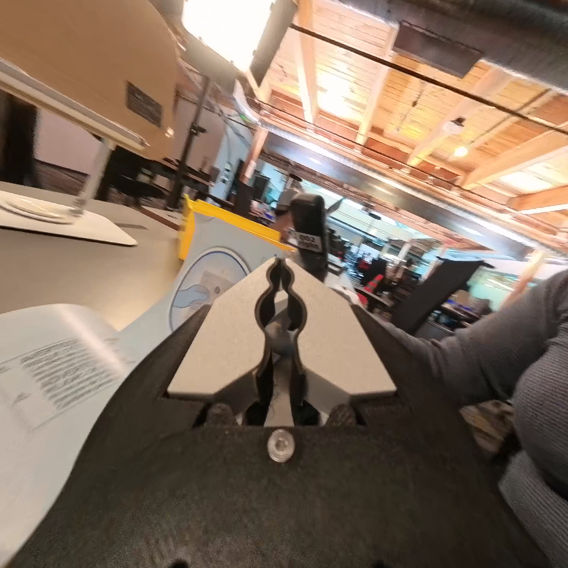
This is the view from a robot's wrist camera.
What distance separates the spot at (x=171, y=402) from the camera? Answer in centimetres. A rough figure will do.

6 centimeters

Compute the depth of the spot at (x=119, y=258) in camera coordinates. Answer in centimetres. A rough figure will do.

35 centimeters

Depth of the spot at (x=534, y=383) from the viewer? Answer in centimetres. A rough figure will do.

26 centimeters

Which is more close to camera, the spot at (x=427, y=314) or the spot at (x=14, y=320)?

the spot at (x=14, y=320)

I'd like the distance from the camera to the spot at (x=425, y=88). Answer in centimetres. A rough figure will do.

349 centimeters

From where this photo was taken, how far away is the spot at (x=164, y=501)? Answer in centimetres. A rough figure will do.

4 centimeters

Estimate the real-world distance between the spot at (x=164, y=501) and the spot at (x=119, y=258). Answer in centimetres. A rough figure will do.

39 centimeters

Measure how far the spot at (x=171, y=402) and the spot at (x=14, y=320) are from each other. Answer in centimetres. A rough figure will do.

13 centimeters

